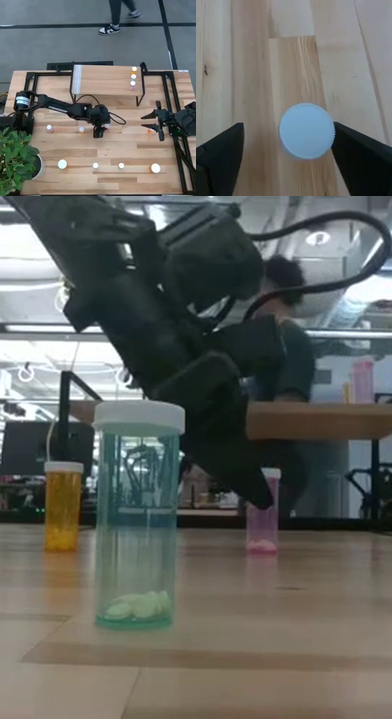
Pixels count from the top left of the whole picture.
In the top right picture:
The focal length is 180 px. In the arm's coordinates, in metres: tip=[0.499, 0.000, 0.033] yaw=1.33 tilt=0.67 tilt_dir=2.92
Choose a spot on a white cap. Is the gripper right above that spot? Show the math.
White cap: at (306, 130)
Going straight down, the gripper lands at: (286, 130)
Offset right in the image: about 0.007 m
Offset up in the image: about -0.005 m
Image right, in the arm's axes = (cos(yaw), sin(yaw)) = (cos(1.33), sin(1.33)) = (0.238, 0.971)
Image up, in the arm's axes = (-sin(yaw), cos(yaw)) = (-0.971, 0.238)
Move = offset right * image right + offset up * image up = 0.007 * (0.238, 0.971) + (-0.005) * (-0.971, 0.238) = (0.007, 0.006) m
Goal = tip + move = (0.499, 0.000) + (0.007, 0.006) = (0.506, 0.006) m
Length of the move = sqrt(0.007^2 + 0.006^2) = 0.009 m
Lined up (within 0.02 m)? 0.009 < 0.02, so yes
